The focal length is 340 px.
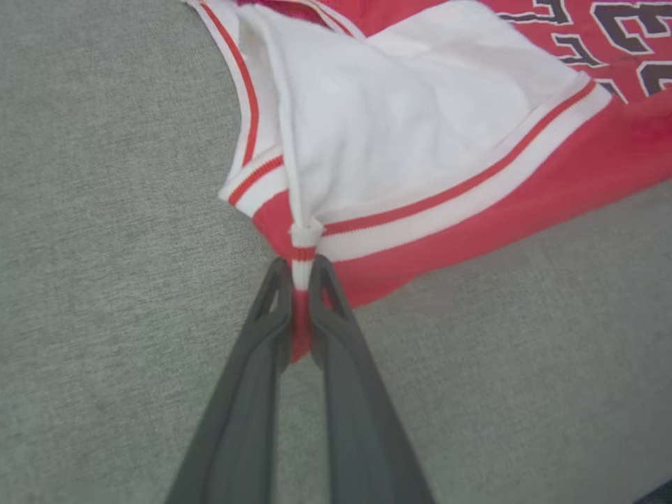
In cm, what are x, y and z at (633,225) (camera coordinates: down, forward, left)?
(-1.3, 16.7, -14.3)

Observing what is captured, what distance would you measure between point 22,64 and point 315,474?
0.24 meters

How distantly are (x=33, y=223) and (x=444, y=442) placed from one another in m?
0.19

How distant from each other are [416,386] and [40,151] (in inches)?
7.76

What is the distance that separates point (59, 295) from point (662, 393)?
0.851 feet

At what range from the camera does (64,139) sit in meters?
0.15

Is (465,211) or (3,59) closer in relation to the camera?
(465,211)

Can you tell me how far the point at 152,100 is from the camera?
15.8 centimetres

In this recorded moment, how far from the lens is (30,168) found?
0.14 m

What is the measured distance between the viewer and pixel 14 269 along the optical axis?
0.13 metres

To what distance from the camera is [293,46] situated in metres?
0.12

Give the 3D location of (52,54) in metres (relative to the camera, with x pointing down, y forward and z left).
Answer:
(-0.104, 0.163, 0.149)

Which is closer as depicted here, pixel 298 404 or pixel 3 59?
pixel 298 404

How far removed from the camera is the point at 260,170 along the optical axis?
0.395 feet

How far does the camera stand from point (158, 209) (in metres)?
0.14

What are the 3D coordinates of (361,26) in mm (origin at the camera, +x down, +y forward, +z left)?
(-116, 170, -13)

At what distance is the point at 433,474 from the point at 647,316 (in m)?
0.12

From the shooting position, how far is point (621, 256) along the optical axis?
16.3 cm

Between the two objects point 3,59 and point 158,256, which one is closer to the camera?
point 158,256

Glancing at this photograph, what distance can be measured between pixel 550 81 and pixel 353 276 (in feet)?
0.39

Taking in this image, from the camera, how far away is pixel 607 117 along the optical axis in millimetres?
145
